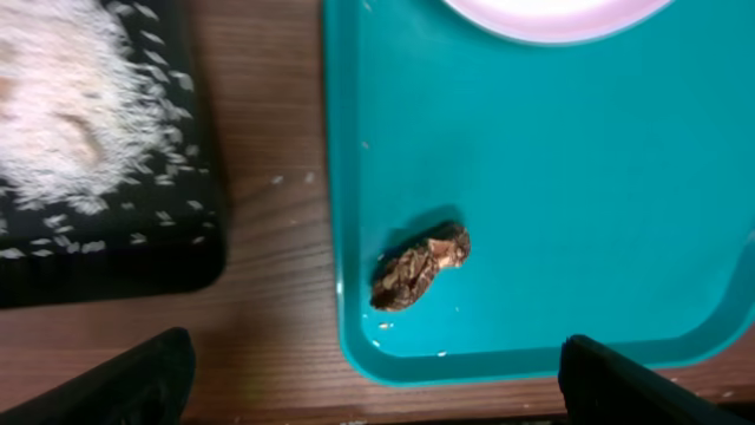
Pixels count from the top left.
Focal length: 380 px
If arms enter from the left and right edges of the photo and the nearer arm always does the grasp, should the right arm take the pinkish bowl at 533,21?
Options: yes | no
yes
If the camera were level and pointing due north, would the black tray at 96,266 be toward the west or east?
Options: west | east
west
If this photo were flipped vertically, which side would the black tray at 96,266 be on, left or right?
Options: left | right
left
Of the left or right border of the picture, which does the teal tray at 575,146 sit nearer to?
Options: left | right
right
